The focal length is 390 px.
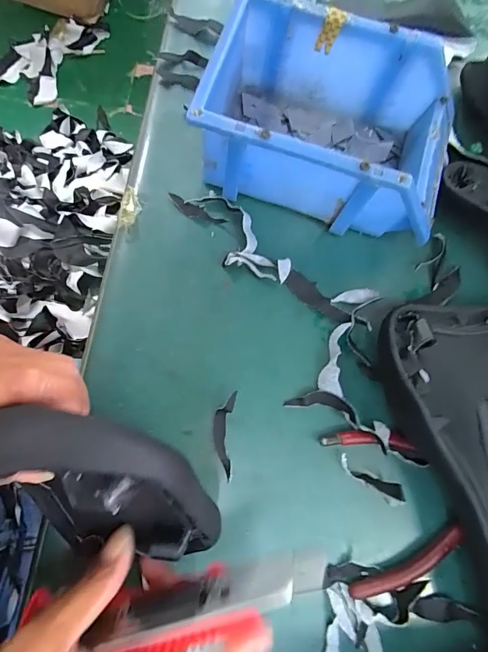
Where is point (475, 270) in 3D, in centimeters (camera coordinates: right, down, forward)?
(18.9, -4.6, 33.3)

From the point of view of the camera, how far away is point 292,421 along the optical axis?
10.70 inches

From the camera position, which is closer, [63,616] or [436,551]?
[63,616]

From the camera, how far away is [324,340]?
0.29 metres

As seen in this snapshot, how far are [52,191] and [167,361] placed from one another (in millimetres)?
880

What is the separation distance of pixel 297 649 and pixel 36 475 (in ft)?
0.62

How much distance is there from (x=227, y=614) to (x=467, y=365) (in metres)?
0.21

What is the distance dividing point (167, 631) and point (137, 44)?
152.0 centimetres

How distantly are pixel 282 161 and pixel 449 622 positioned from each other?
308mm

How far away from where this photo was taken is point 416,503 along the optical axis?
0.27 meters

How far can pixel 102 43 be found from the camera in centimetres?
120.3

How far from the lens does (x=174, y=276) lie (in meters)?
0.29

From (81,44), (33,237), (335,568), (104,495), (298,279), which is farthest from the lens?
(81,44)

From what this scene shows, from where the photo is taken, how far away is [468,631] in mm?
252

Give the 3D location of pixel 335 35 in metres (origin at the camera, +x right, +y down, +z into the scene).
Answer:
(0.063, -0.204, 0.274)

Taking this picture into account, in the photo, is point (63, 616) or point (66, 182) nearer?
point (63, 616)

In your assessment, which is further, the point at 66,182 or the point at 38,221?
the point at 66,182

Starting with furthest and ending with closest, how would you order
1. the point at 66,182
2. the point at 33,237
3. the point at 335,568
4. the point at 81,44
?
the point at 81,44 > the point at 66,182 > the point at 33,237 > the point at 335,568

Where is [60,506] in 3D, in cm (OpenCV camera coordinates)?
(-10.9, 10.6, 22.3)

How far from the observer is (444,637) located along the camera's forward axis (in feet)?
0.82

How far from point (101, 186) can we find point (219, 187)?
0.80 meters

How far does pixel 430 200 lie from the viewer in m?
0.28

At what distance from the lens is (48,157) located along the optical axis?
1.02 meters
